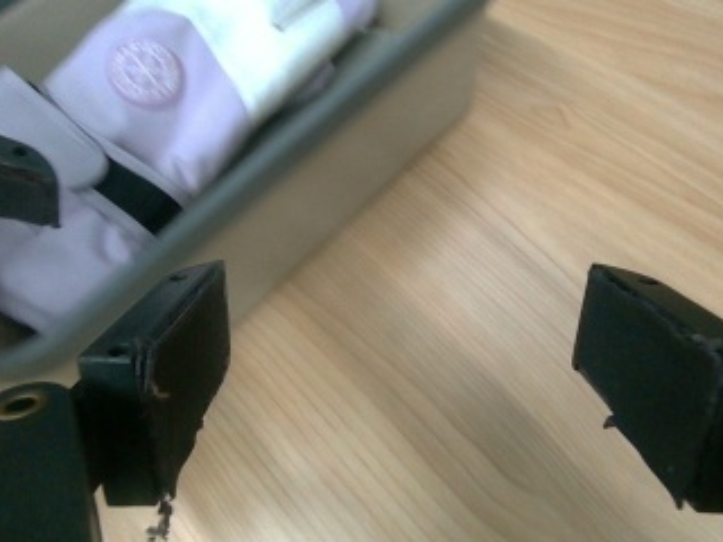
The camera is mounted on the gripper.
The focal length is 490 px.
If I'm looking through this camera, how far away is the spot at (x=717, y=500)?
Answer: It's about 7.0 centimeters away.
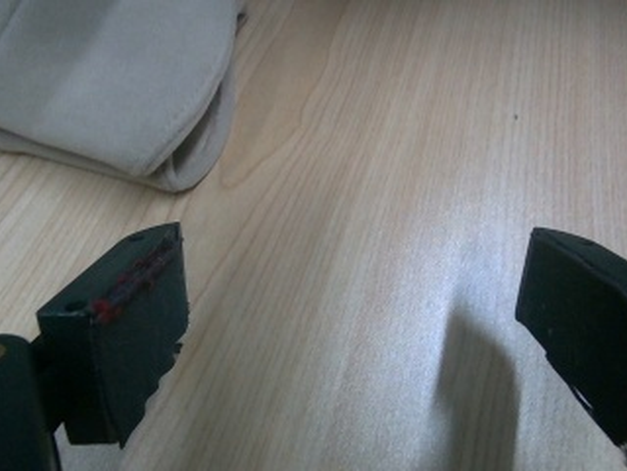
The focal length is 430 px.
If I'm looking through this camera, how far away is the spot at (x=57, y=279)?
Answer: It's about 11.1 centimeters away.
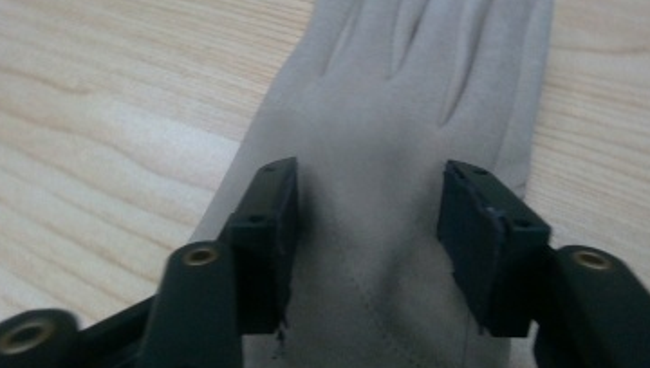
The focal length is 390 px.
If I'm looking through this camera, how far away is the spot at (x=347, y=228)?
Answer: It's about 9.5 centimeters away.
